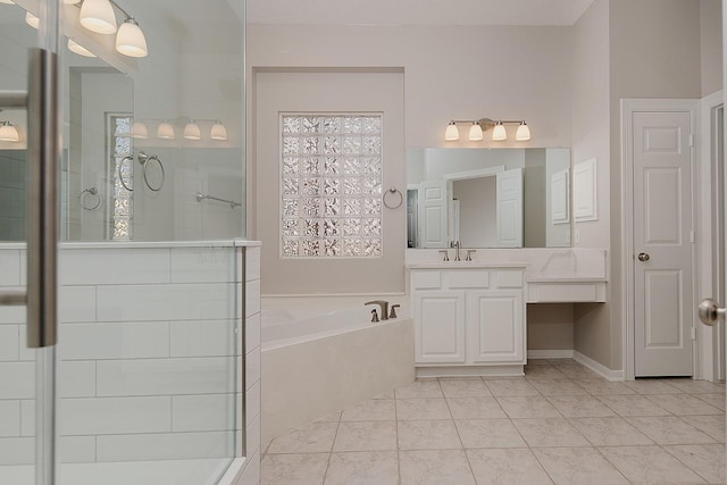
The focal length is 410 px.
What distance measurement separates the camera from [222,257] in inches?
57.6

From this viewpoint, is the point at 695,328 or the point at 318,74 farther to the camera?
the point at 318,74

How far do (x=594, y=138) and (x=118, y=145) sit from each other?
335 centimetres

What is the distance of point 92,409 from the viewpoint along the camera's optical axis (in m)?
1.02

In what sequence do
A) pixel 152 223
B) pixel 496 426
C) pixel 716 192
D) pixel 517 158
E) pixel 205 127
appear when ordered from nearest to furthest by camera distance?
pixel 152 223 < pixel 205 127 < pixel 496 426 < pixel 716 192 < pixel 517 158

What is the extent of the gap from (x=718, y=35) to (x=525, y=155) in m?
1.50

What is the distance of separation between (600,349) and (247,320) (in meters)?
2.89

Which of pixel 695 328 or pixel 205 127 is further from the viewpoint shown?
pixel 695 328

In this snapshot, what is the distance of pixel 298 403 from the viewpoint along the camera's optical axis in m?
2.29

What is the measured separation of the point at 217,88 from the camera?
157 cm

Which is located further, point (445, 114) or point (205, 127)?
point (445, 114)

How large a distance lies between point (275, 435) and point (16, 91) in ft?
6.55

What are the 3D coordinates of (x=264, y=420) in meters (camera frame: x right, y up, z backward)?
(-0.51, -0.91, -2.12)

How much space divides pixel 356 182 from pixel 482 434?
2358 millimetres

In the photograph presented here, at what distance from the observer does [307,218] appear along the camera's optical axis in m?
3.78

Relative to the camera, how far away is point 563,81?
3662 mm

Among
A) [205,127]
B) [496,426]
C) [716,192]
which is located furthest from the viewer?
[716,192]

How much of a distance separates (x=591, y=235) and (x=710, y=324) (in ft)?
8.79

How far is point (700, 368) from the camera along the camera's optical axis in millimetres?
3039

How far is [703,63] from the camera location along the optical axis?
10.1 ft

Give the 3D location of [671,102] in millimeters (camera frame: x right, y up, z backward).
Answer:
(2308, 1046, -3090)

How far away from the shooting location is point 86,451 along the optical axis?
3.26ft

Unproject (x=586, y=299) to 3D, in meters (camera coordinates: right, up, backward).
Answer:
(1.71, -0.43, -3.16)
